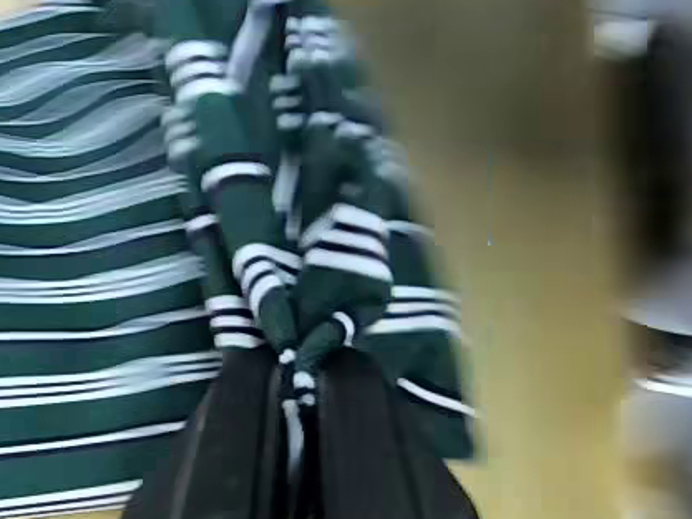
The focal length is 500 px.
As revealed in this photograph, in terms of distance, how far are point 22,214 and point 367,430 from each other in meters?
0.173

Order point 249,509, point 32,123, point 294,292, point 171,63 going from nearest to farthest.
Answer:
1. point 249,509
2. point 294,292
3. point 171,63
4. point 32,123

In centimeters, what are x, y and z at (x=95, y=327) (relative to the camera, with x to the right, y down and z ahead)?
(-8.4, 2.3, 15.8)

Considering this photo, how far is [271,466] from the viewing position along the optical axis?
0.194 ft

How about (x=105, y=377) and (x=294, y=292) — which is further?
(x=105, y=377)

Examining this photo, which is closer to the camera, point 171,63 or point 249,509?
point 249,509

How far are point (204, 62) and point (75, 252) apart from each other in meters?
0.094

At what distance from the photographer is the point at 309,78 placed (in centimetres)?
12.0

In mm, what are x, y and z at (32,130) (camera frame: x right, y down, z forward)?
(-128, -53, 197)

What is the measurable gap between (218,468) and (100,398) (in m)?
0.111

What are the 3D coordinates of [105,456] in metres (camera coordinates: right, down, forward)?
(-0.072, 0.059, 0.139)

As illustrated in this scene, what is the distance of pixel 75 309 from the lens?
0.528 ft

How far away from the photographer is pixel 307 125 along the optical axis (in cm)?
11.6

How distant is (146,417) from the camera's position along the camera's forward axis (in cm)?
14.4

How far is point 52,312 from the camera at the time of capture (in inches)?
6.30

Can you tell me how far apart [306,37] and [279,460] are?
0.099m

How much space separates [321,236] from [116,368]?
0.309ft

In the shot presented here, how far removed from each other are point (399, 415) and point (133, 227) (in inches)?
5.48

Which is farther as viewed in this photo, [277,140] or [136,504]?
[277,140]

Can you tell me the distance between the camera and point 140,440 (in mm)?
141

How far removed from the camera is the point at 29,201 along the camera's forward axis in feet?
0.594

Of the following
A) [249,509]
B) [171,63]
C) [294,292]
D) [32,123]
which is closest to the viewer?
[249,509]

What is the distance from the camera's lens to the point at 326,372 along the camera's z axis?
0.251 ft
